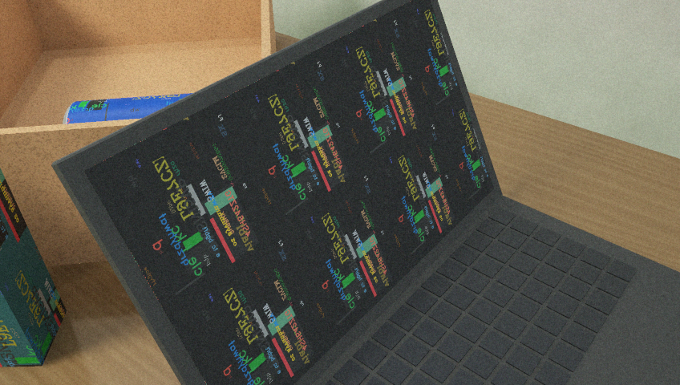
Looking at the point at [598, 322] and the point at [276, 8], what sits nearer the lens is the point at [598, 322].
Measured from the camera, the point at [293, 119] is 35.6 centimetres away.
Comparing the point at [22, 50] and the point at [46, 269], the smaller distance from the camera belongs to the point at [46, 269].
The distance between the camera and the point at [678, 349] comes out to 37.6 centimetres.
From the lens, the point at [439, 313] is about 40.2 centimetres away.
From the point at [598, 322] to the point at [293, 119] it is 23.8 centimetres.
